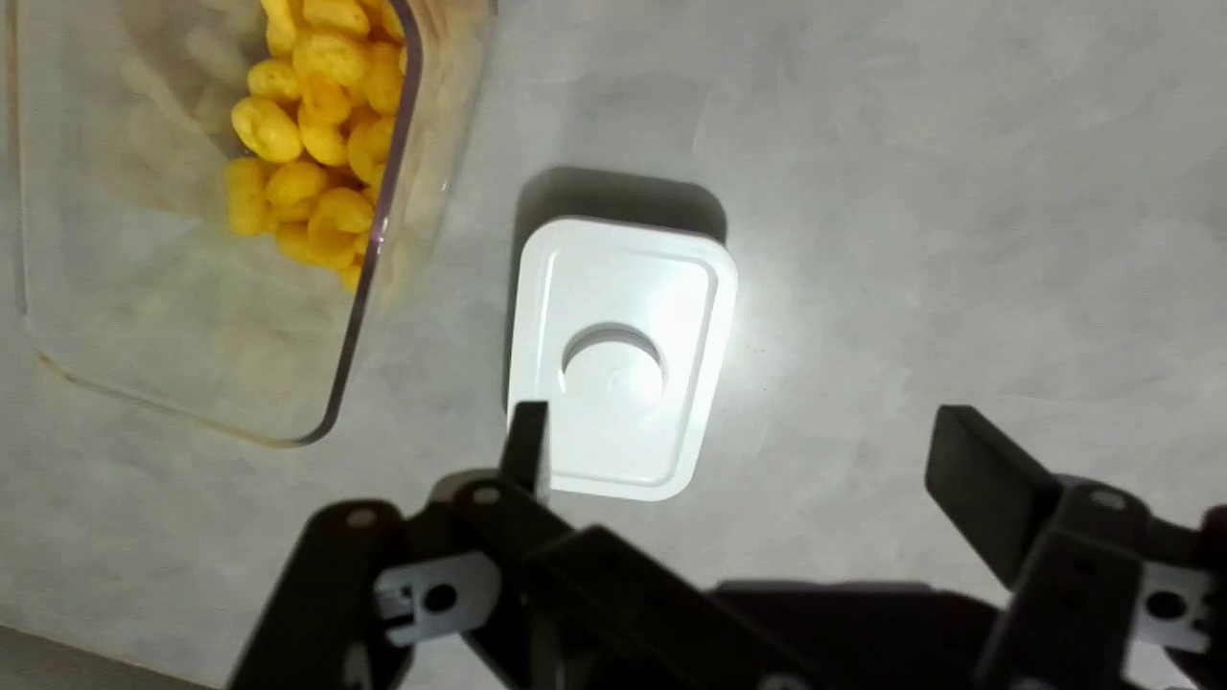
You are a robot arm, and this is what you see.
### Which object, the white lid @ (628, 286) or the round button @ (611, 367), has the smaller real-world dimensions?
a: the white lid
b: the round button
b

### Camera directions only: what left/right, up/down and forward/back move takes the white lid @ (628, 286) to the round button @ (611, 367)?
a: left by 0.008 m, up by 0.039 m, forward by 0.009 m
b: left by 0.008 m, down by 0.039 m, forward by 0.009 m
b

